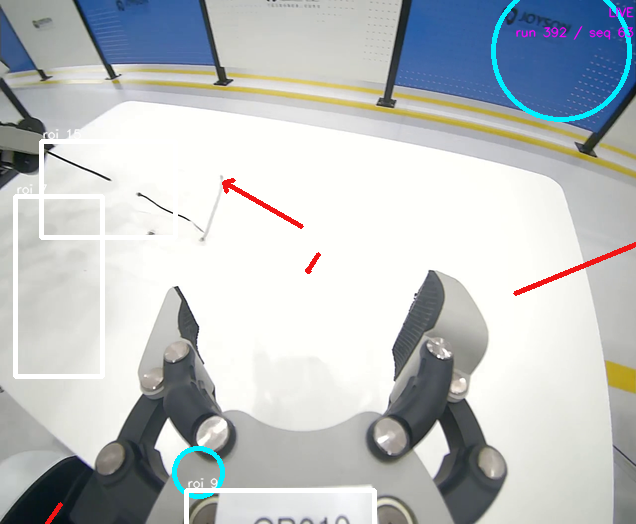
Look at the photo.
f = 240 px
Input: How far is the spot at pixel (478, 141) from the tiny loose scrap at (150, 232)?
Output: about 2107 millimetres
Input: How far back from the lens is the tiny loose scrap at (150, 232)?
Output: about 346 millimetres
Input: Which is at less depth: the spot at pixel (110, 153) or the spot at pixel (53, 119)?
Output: the spot at pixel (110, 153)
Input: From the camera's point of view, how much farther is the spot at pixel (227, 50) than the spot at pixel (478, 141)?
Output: about 381 millimetres
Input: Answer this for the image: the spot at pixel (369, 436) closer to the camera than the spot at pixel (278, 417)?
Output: yes
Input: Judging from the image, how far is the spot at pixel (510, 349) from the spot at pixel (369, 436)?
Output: about 275 millimetres
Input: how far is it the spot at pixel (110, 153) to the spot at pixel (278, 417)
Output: about 582 millimetres
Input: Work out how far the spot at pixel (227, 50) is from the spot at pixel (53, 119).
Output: about 1778 millimetres
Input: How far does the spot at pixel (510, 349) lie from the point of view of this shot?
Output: about 242 millimetres
